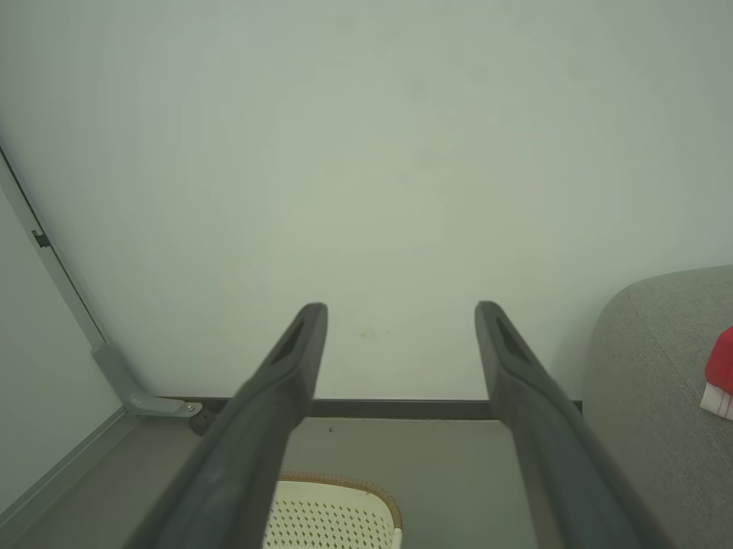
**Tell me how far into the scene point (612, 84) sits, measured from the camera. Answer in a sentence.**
It's 40.7 cm away.

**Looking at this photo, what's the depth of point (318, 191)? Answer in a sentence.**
The depth is 58.9 cm.

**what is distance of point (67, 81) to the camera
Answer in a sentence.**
The depth is 64.8 cm.

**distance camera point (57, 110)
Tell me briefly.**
67.7 cm, roughly.

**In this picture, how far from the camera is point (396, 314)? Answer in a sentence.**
It's roughly 63.4 cm from the lens.

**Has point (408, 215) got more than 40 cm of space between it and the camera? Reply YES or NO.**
YES

